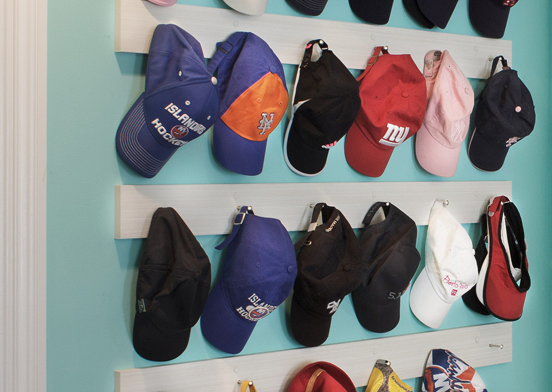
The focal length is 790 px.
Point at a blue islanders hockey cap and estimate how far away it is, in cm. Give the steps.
Pixel: (168, 102)
Opposite edges: (142, 175), (191, 35)
Apparent span = √((191 − 142)² + (175 − 35)²) = 148 px
Physical span ≈ 25.3 cm
Depth = focal length × physical span ÷ apparent span = 790 × 25.3 ÷ 148 = 135.0 cm
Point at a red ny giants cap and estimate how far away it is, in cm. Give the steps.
Pixel: (385, 111)
Opposite edges: (364, 173), (404, 55)
Apparent span = √((404 − 364)² + (173 − 55)²) = 125 px
Physical span ≈ 24.6 cm
Depth = focal length × physical span ÷ apparent span = 790 × 24.6 ÷ 125 = 155.5 cm
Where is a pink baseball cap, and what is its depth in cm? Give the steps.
Pixel: (444, 115)
Opposite edges: (439, 175), (447, 51)
Apparent span = √((447 − 439)² + (175 − 51)²) = 124 px
Physical span ≈ 25.4 cm
Depth = focal length × physical span ÷ apparent span = 790 × 25.4 ÷ 124 = 161.8 cm
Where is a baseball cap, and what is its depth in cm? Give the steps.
Pixel: (169, 288)
Opposite edges: (161, 360), (177, 213)
Apparent span = √((177 − 161)² + (360 − 213)²) = 148 px
Physical span ≈ 26.1 cm
Depth = focal length × physical span ÷ apparent span = 790 × 26.1 ÷ 148 = 139.3 cm
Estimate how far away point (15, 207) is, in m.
1.35
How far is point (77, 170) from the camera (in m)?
1.39
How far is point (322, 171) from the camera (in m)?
1.56
